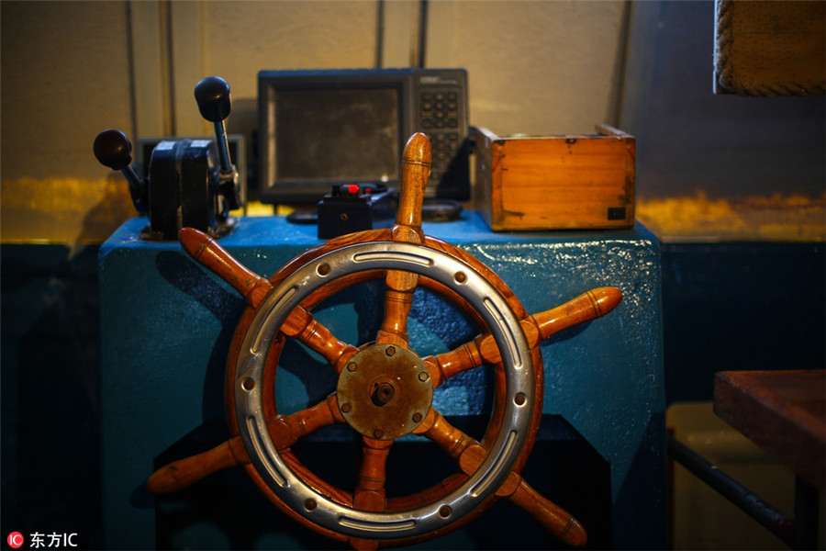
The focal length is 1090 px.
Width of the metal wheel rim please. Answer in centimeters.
41 cm
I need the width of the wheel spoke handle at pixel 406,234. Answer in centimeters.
4 cm
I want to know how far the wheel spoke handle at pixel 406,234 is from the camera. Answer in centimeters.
150 cm
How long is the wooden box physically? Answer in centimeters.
25 cm
